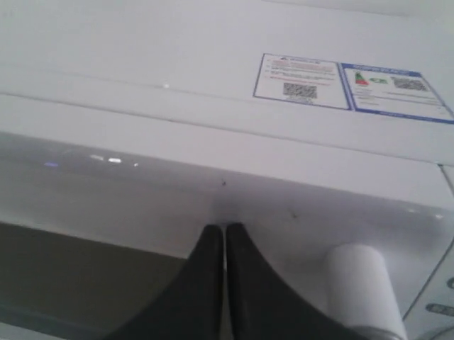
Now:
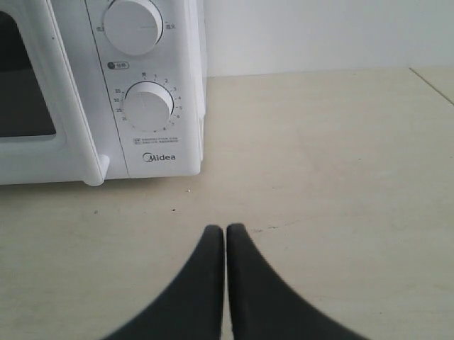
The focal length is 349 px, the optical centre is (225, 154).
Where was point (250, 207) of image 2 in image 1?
out of view
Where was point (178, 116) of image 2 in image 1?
out of view
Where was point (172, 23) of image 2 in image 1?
out of view
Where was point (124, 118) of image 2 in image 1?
out of view
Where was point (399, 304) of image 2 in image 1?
out of view
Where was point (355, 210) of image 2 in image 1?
out of view
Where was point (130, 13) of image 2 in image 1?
out of view
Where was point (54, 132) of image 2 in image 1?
out of view
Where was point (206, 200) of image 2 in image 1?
out of view
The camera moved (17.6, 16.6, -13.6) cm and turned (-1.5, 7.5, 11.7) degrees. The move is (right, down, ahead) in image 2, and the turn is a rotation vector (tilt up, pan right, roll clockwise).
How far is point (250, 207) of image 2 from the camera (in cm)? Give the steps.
In image 1: out of view, so can't triangulate
Depth ≈ 38.0 cm
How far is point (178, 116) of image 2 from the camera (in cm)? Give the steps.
In image 1: out of view, so can't triangulate
Depth ≈ 34.7 cm
